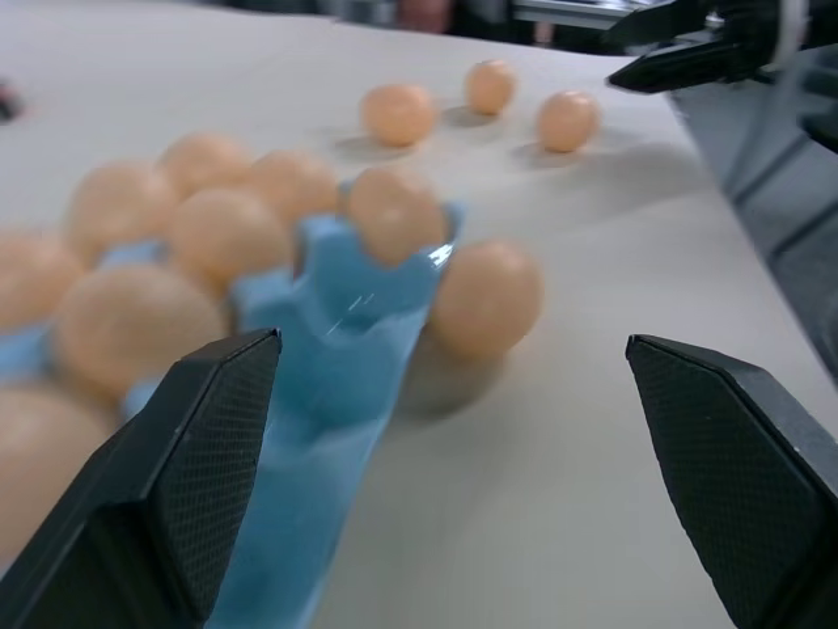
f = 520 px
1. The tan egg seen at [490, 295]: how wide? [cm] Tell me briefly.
Looks like 3.5 cm.
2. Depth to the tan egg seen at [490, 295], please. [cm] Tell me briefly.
I'd estimate 16.6 cm.
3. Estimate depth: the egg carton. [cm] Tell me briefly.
17.0 cm, roughly.
